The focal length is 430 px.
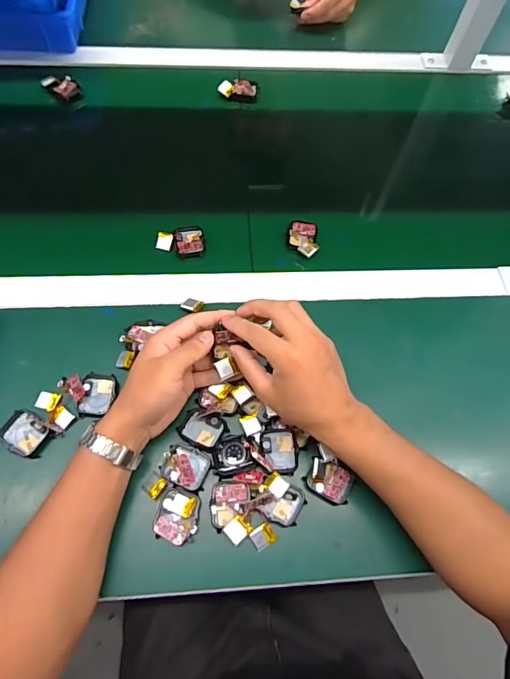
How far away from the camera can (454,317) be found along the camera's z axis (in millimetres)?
513

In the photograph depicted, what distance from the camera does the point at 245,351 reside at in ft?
1.333

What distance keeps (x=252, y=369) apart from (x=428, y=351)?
23.1 centimetres

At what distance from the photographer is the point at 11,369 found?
17.75 inches

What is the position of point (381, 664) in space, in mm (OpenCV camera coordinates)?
(150, 387, 506)

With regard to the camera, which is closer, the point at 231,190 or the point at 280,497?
the point at 280,497

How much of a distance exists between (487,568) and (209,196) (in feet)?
3.254

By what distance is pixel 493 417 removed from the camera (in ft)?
1.522

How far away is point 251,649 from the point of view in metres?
0.515

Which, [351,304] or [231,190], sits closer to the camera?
[351,304]

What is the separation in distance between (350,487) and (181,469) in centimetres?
16.8

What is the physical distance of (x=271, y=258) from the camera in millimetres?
545

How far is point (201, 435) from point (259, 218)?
0.959ft

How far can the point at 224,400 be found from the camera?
1.454 feet

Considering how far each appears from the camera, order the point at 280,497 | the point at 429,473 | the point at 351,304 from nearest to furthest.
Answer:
the point at 429,473
the point at 280,497
the point at 351,304

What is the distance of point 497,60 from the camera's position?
693 mm

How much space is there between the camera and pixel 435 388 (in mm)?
486

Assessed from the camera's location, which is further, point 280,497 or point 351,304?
point 351,304

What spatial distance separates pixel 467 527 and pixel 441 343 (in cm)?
21.9

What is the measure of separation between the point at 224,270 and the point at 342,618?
0.460m

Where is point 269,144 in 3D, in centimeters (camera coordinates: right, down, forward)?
(4.0, -52.8, 115.2)

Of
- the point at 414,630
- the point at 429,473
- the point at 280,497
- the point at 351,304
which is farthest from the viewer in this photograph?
the point at 414,630

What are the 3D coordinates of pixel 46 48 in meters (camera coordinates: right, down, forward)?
(-0.320, -0.447, 0.653)
